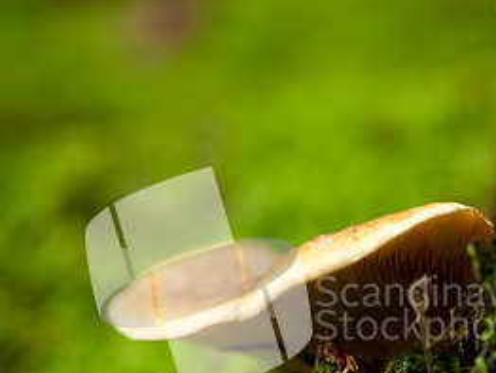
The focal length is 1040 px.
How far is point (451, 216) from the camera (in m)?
0.187
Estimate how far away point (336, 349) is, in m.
0.216
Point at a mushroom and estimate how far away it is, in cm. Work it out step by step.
Location: (336, 283)
Edge pixels: (105, 313), (472, 267)
Size in the image = sqrt((472 - 105)^2 + (313 - 267)^2) = 370 px
Actual size: about 7.3 cm
Depth = focal length * actual size / size in the image = 1040 * 7.3 / 370 = 20.5 cm
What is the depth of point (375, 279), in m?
0.205
